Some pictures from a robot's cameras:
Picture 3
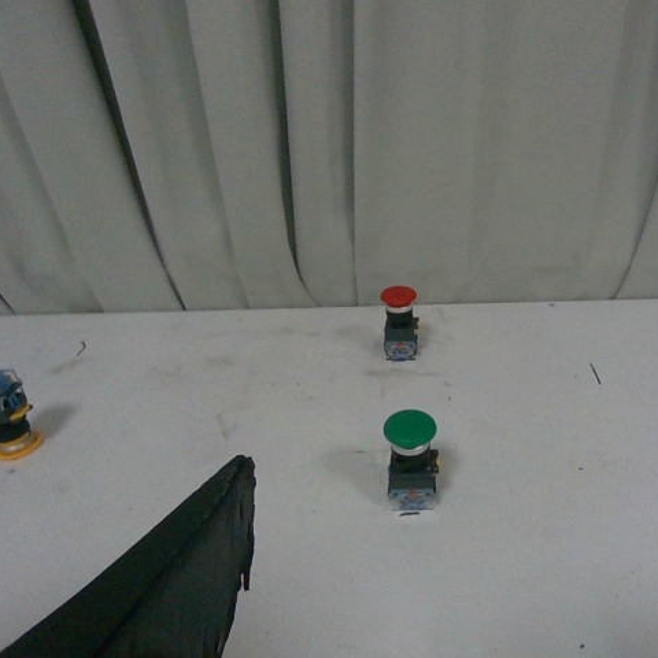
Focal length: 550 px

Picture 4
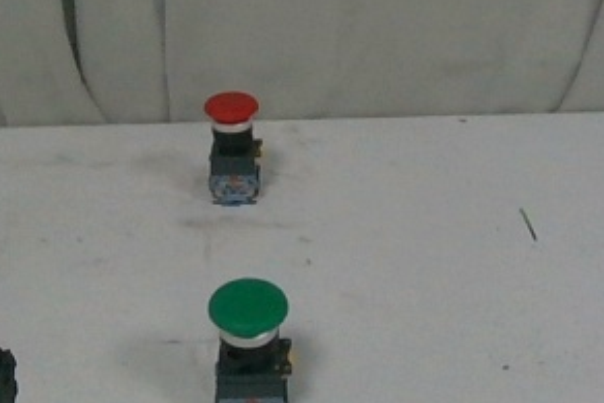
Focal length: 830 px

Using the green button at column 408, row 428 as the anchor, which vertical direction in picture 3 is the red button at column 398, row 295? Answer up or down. up
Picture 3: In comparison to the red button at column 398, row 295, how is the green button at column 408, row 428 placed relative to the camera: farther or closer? closer
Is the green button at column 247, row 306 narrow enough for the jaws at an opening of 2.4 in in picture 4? yes
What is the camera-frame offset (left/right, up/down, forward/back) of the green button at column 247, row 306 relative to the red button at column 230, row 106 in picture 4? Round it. right: 0 in; down: 4 in; back: 7 in
